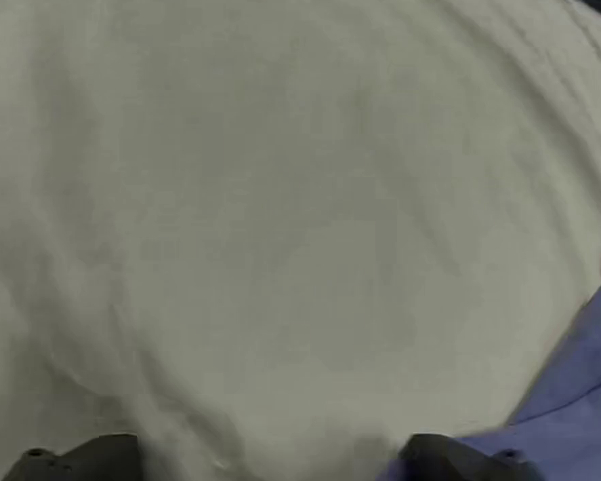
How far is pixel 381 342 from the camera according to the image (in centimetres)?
12.7

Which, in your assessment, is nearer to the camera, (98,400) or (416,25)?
(98,400)

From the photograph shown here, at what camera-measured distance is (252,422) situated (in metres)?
0.10

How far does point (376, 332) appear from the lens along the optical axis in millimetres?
128

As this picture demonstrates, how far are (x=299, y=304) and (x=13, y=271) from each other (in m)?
0.10

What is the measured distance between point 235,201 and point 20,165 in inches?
3.50

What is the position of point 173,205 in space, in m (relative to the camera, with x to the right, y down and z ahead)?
(-0.045, -0.013, 0.132)

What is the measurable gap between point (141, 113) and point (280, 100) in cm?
6.2

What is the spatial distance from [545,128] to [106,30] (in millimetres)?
271

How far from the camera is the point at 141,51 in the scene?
0.17 metres

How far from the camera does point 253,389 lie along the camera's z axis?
0.11m

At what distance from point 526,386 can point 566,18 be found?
550mm

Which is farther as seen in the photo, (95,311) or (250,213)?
(250,213)

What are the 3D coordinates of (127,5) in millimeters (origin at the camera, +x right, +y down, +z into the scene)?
(-99, -143, 188)

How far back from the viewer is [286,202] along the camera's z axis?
0.14 meters

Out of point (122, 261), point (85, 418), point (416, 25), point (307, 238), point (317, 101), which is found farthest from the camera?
point (416, 25)

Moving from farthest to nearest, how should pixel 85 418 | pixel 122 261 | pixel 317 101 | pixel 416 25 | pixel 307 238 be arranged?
pixel 416 25
pixel 317 101
pixel 307 238
pixel 122 261
pixel 85 418

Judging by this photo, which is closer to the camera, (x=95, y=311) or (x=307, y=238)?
(x=95, y=311)

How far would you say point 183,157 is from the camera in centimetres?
14.3

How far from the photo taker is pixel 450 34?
0.814 ft

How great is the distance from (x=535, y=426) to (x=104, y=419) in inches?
6.45

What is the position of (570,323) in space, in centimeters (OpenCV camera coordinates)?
(12.8, 3.6, 15.2)

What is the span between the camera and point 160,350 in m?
0.11
